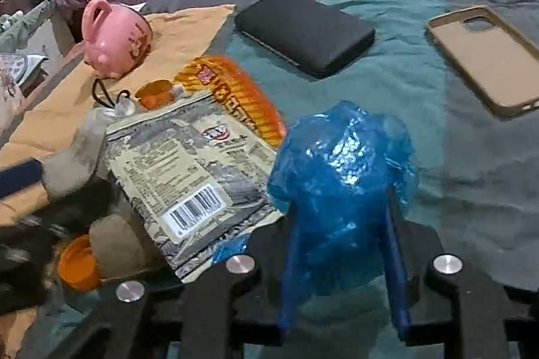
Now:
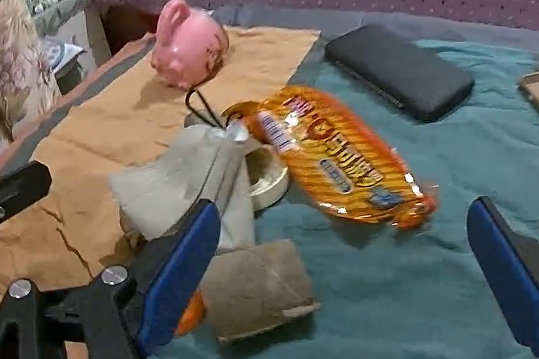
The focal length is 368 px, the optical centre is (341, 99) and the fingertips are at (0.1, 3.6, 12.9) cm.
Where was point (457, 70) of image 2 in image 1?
[358, 22]
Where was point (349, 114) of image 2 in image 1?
[246, 78]
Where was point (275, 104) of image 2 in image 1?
[184, 78]
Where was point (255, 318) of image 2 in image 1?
[130, 270]
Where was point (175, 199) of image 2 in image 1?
[82, 173]
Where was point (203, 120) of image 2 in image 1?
[102, 104]
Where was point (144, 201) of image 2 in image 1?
[60, 179]
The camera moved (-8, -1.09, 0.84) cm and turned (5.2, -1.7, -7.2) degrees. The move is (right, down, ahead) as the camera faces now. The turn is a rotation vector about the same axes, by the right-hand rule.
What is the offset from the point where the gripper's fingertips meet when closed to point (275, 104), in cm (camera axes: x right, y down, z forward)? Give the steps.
In image 1: (184, 78)
Lens distortion: too large to triangulate
Estimated depth ~ 29.1 cm
Right of the camera = (x - centre x) * depth / focal length = (275 - 341) * 29.1 / 368 = -5.2 cm
Down from the camera = (y - centre y) * depth / focal length = (104 - 99) * 29.1 / 368 = 0.4 cm
Offset = (right, down, depth) - fingertips = (-5.2, 0.4, 29.1) - (0.1, 3.6, 12.9) = (-5.3, -3.2, 16.2) cm
Between the fingers? no
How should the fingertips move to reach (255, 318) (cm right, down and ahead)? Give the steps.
In image 1: (130, 270)
Lens distortion: too large to triangulate
Estimated depth ~ 14.8 cm
Right of the camera ~ -4.1 cm
Down from the camera ~ 10.3 cm
Offset = (right, down, depth) - fingertips = (-4.1, 10.3, 14.8) - (0.1, 3.6, 12.9) = (-4.2, 6.7, 1.9) cm
Between the fingers? no
